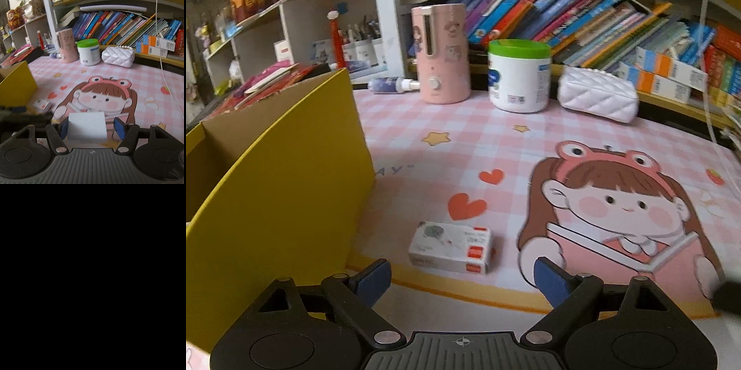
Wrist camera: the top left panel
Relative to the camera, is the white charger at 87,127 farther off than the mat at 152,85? No.
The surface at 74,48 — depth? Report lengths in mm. 461 mm.
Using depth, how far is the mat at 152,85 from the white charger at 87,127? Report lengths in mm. 273 mm.
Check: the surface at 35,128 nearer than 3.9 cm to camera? No.
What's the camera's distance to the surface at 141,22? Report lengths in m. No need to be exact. 0.35 m.
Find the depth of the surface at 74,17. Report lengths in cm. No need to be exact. 44 cm.
